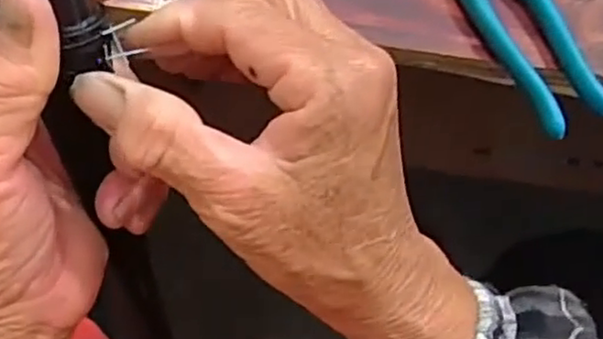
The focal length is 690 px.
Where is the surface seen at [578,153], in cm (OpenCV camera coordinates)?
(51.4, -3.0, 131.2)

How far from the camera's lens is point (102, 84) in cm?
20.5

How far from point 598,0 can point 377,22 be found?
122 millimetres

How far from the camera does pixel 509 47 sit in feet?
1.159

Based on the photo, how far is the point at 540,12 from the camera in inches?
14.26

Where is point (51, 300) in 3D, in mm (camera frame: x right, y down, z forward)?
(-85, 45, 234)

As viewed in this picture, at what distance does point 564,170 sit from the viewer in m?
1.336

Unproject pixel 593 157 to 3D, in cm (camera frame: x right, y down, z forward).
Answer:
(53.5, -2.3, 130.0)

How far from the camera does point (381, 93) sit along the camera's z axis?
20.1cm

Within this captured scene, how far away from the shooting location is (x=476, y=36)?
0.367 m

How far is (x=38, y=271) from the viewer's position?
0.733 feet

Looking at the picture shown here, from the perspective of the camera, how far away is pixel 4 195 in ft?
0.673

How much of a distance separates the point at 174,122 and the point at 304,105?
39mm

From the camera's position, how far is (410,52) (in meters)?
0.368

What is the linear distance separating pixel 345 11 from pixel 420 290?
186 mm

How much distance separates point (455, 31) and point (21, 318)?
25.6 cm

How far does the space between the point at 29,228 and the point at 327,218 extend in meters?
0.094

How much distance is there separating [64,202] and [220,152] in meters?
0.085
